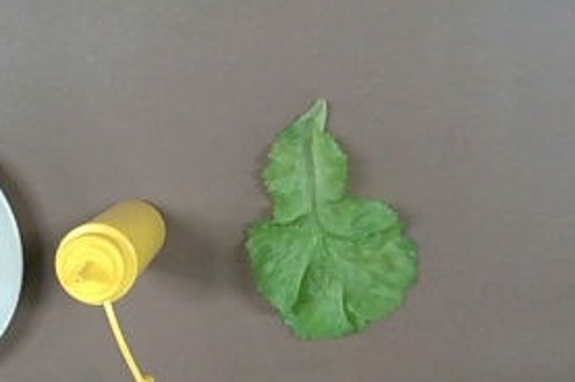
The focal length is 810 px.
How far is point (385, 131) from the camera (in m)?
0.576
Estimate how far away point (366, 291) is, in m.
0.582
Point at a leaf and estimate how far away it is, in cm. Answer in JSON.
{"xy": [333, 256], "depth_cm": 57.6}
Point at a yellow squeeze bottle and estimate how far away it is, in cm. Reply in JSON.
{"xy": [102, 256], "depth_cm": 44.4}
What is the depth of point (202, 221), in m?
0.594
